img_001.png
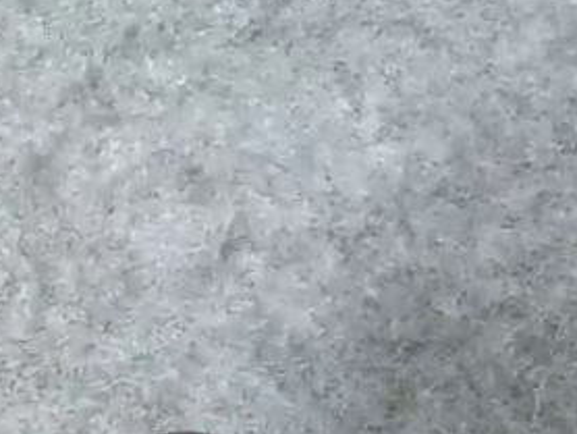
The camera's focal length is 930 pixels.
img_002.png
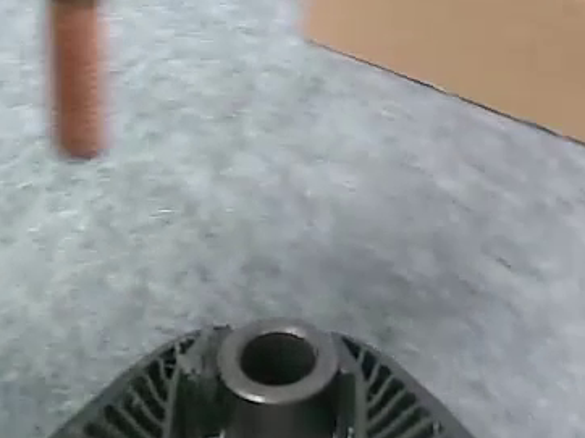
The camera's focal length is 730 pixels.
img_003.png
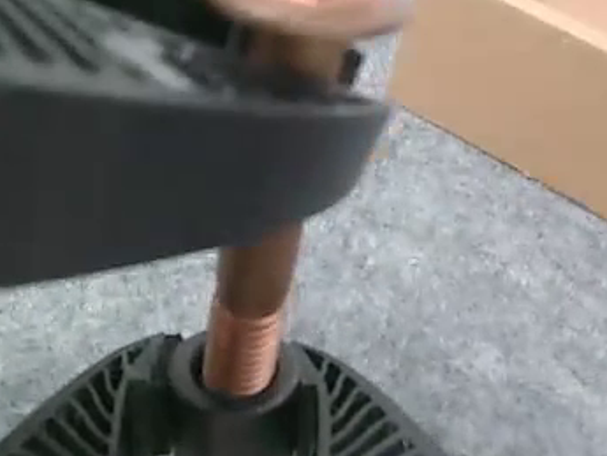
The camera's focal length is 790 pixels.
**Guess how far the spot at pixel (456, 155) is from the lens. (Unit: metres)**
0.319

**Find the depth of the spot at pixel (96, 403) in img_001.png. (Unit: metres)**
0.236

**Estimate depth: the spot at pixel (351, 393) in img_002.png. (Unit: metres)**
0.116

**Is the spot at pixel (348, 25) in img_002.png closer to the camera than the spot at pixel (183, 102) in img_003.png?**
No.

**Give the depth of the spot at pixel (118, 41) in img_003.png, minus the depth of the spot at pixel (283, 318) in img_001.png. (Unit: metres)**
-0.173

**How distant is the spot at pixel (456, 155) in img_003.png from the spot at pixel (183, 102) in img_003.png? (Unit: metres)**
0.266

